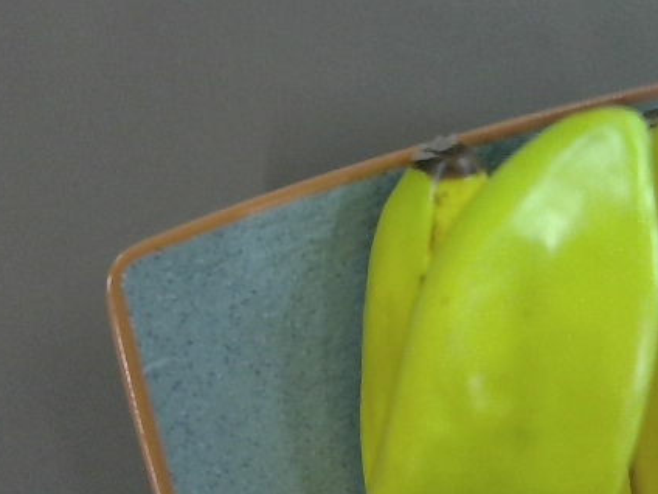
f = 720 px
Given 300 millimeters, is the spot at pixel column 185, row 316 nearer the camera than that? Yes.
How far away from the viewer does the spot at pixel column 512, row 452 sit (millimetres)? Answer in a sentence. The spot at pixel column 512, row 452 lies at roughly 122 millimeters from the camera.
The spot at pixel column 539, row 31 and the spot at pixel column 73, row 449: which is further from the camera? Answer in a sentence. In this photo, of the spot at pixel column 539, row 31 and the spot at pixel column 73, row 449, the more distant one is the spot at pixel column 539, row 31.
How far away does the spot at pixel column 247, row 236 sit from the point where this was shot (millimetres)? Answer in a sentence. From where the picture was taken, the spot at pixel column 247, row 236 is about 180 millimeters away.
